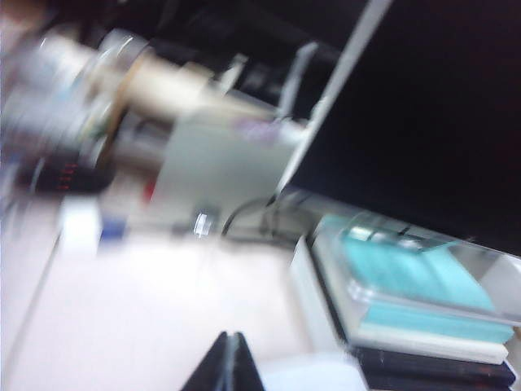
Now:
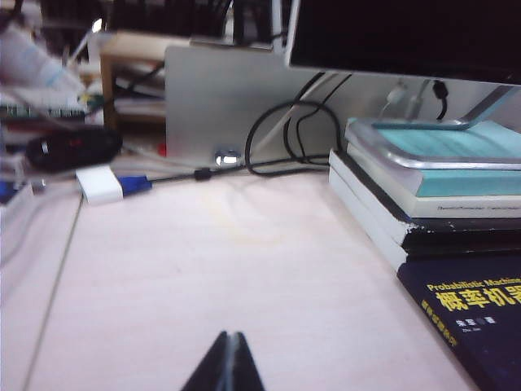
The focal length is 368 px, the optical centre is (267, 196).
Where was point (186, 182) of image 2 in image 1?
[161, 233]
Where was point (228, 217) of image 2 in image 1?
[192, 285]
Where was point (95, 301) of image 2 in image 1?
[52, 360]
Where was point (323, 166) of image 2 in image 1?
[290, 244]
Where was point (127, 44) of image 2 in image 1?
[145, 81]
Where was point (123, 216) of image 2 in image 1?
[96, 262]
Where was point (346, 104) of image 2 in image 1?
hidden
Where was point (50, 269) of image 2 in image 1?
[17, 312]
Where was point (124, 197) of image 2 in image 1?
[101, 240]
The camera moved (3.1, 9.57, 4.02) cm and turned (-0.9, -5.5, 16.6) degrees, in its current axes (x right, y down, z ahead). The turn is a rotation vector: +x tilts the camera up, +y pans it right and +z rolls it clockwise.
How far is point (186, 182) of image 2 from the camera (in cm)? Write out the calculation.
In image 1: (161, 233)
Lens distortion: small
Without the rotation = (161, 233) rotated by (0.9, 5.5, -16.6) degrees = (212, 250)
Shift in y = 250 - 182 = 68 px
Pixels from centre = 250 - 196 = 54 px
Depth = (focal length * move down - pixels from centre * move ahead) / shift = (368 * 9.57 - 54 * 4.02) / 68 = (3521.76 - 217.08) / 68 = 3304.68 / 68 = 48.6 cm
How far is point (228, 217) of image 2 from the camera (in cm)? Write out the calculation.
In image 1: (192, 285)
Lens distortion: small
Without the rotation = (192, 285) rotated by (0.9, 5.5, -16.6) degrees = (255, 290)
Shift in y = 290 - 217 = 73 px
Pixels from centre = 290 - 196 = 94 px
Depth = (focal length * move down - pixels from centre * move ahead) / shift = (368 * 9.57 - 94 * 4.02) / 73 = (3521.76 - 377.88) / 73 = 3143.88 / 73 = 43.1 cm
